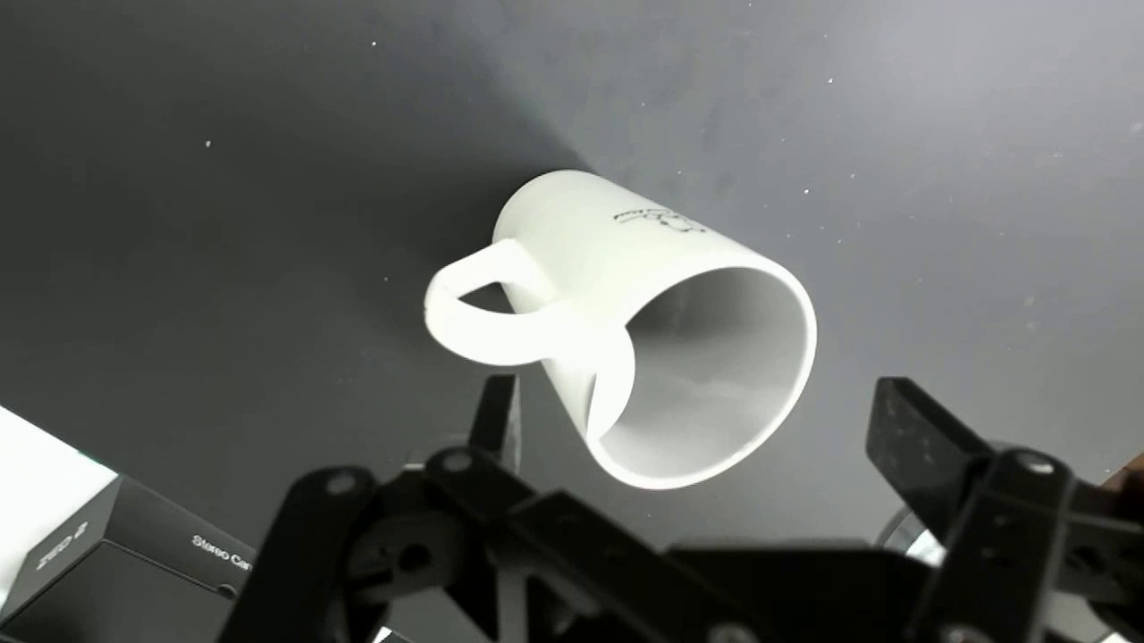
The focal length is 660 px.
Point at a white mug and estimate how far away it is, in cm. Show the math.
Position in the image: (665, 324)
Endpoints: (499, 218), (774, 430)
Span in pixels = sqrt((774 - 499)^2 + (430 - 218)^2) = 347 px
True span: about 14.2 cm
Depth = focal length * true span / span in pixels = 660 * 14.2 / 347 = 27.0 cm
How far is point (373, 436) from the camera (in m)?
0.321
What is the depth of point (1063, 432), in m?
0.603
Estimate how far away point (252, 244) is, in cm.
25.9
